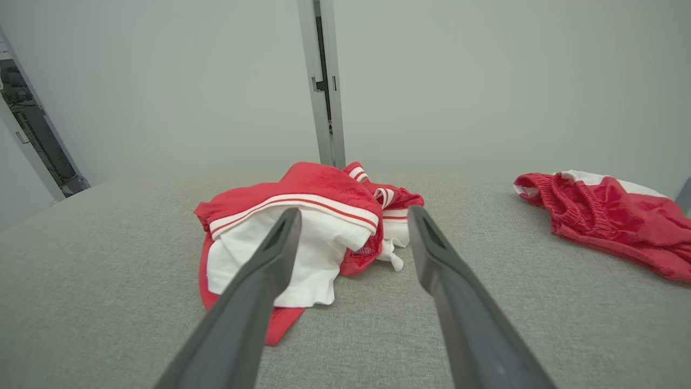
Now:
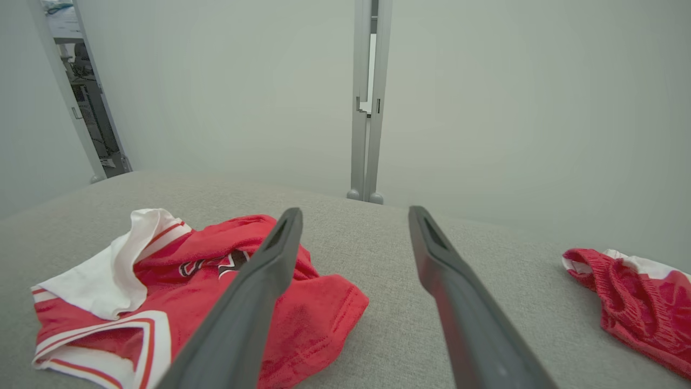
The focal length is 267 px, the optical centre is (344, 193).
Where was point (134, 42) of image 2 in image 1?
[71, 55]
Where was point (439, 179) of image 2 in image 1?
[403, 146]
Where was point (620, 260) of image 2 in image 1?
[559, 174]
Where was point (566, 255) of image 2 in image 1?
[516, 182]
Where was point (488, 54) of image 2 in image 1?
[428, 20]
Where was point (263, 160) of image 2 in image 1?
[230, 157]
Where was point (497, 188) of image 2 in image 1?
[456, 145]
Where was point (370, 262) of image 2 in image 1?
hidden
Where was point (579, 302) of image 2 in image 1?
[531, 217]
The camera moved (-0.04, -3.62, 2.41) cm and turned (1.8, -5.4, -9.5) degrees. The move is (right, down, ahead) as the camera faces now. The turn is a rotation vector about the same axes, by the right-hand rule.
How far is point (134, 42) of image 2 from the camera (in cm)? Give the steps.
In image 1: (71, 55)
Lens distortion: too large to triangulate
Depth ≈ 81.6 cm
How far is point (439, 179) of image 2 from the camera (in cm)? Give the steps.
In image 1: (403, 146)
Lens distortion: small
With the camera's turn undone = (403, 146) rotated by (-1.8, 5.4, 9.5) degrees = (436, 166)
Shift in y = 166 − 179 = -13 px
Pixels from centre = 166 − 193 = -27 px
Depth = (focal length × move down − pixels from centre × move ahead) / shift = (267 × (-3.62) − (-27) × 2.41) / (-13) = (-966.54 − (-65.07)) / (-13) = -901.47 / (-13) = 69.3 cm
